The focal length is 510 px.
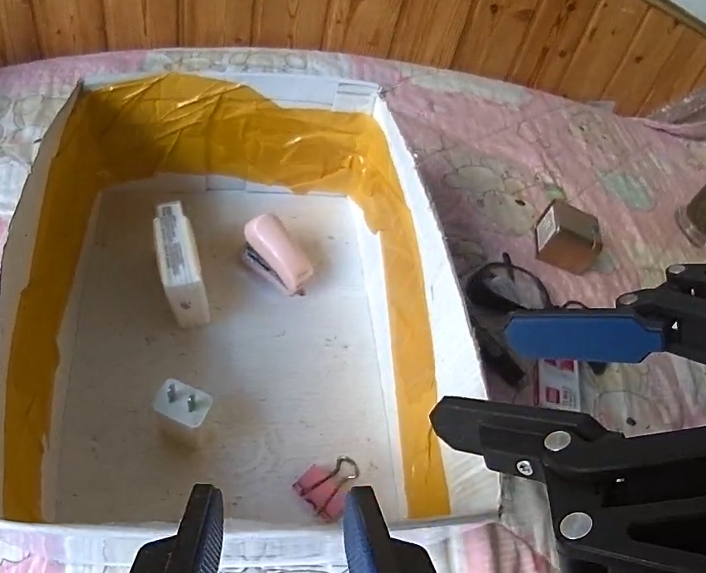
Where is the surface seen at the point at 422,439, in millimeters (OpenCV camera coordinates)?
(41, 86, 279)

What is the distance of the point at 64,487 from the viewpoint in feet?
0.840

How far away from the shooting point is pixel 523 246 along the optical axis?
475mm

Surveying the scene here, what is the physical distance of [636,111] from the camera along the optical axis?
76.1cm

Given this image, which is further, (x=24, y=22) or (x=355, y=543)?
(x=24, y=22)

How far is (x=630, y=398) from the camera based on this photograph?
40.0cm

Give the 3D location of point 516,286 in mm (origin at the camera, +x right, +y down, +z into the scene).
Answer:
(146, -3, 440)

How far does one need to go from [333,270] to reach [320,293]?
0.086 ft

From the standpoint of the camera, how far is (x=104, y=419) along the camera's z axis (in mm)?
289

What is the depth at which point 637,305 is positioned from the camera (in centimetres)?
15.3

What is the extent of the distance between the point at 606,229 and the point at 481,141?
17.3 cm

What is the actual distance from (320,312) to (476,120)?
363 millimetres

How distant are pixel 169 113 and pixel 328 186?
0.149m

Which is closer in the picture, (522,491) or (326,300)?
(522,491)

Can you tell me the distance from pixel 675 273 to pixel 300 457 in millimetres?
240

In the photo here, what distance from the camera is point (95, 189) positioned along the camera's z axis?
37.3 centimetres

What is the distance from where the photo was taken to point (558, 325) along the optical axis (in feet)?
0.552

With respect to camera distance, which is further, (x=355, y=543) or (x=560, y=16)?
(x=560, y=16)

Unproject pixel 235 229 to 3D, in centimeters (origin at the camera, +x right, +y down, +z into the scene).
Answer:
(-9.4, -4.7, 40.3)

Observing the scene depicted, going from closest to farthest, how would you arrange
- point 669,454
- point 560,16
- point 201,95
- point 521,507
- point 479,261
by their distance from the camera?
point 669,454 → point 521,507 → point 201,95 → point 479,261 → point 560,16

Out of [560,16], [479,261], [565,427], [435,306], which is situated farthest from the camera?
[560,16]

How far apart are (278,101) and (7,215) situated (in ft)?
0.827

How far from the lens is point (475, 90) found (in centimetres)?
64.2
